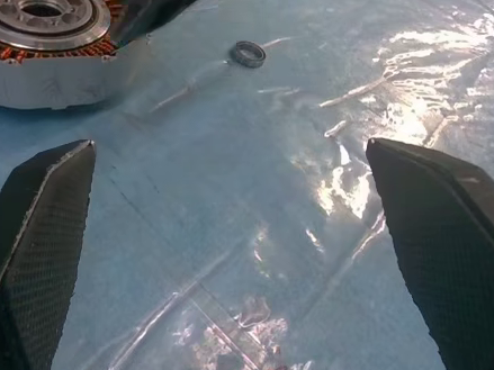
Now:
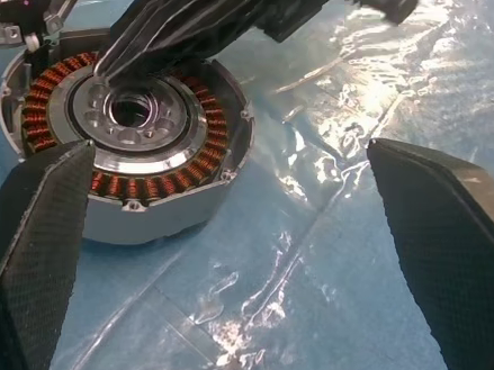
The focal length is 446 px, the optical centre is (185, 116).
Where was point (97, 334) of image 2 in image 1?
[141, 327]
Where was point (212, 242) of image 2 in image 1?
[257, 246]
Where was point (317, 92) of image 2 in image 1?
[362, 109]
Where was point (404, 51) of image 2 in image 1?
[448, 76]
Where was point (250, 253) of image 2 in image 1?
[296, 261]
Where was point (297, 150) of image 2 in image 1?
[342, 163]
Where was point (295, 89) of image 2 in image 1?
[339, 104]
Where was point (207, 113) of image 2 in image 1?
moved
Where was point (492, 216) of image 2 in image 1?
on the gripper
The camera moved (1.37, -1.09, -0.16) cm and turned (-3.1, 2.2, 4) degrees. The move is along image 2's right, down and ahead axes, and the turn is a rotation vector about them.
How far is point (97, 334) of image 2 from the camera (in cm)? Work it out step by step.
Match in image 1: (141, 327)
Lens distortion: small
Without the rotation = (141, 327) rotated by (3.1, -2.2, -4) degrees = (139, 302)
Parallax in x = 139 - 97 = 42 px
Pixels from centre = 139 - 185 = -46 px
Depth = (focal length * move right - pixels from centre * move ahead) / parallax = (446 * 1.37 - (-46) * (-0.16)) / 42 = (611.02 - 7.36) / 42 = 603.66 / 42 = 14.4 cm
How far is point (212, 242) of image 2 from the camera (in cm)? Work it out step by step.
Match in image 1: (257, 246)
Lens distortion: small
Without the rotation = (257, 246) rotated by (3.1, -2.2, -4) degrees = (247, 215)
Parallax in x = 247 - 212 = 35 px
Pixels from centre = 247 - 185 = 62 px
Depth = (focal length * move right - pixels from centre * move ahead) / parallax = (446 * 1.37 - 62 * (-0.16)) / 35 = (611.02 - (-9.92)) / 35 = 620.94 / 35 = 17.7 cm
